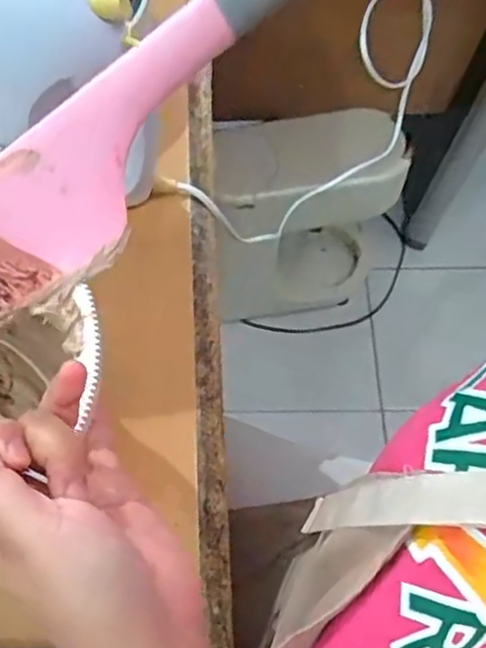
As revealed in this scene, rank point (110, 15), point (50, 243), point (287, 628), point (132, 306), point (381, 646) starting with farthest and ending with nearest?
1. point (132, 306)
2. point (110, 15)
3. point (50, 243)
4. point (287, 628)
5. point (381, 646)

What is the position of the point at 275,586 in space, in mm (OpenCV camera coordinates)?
(26, 216, 516)

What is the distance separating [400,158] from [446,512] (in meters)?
0.85

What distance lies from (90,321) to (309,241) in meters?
1.04

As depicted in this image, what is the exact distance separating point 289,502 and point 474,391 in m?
0.29

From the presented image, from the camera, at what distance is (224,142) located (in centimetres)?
99.8

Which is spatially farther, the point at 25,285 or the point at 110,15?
the point at 110,15

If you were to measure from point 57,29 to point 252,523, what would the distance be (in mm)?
380

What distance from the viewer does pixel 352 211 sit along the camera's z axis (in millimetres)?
1113

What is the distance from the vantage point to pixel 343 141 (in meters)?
1.06

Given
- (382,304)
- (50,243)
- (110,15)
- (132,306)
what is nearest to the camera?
(50,243)

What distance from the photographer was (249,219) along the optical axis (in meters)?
1.02

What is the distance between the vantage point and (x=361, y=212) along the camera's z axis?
112.6 centimetres

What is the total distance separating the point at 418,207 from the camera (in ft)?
4.62

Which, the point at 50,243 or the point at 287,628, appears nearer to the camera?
the point at 287,628

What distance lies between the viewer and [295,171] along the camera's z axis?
1.02 meters

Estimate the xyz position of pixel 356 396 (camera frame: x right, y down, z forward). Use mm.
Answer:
(200, 141, 1234)

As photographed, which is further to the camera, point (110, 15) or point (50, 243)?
point (110, 15)

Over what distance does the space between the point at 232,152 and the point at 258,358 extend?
38.5 centimetres

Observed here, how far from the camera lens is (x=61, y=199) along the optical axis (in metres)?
0.32

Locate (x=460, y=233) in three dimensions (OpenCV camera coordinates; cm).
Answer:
(41.8, -16.5, 142.2)

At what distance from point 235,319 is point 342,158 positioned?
1.159 feet

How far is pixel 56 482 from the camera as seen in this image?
0.23 meters
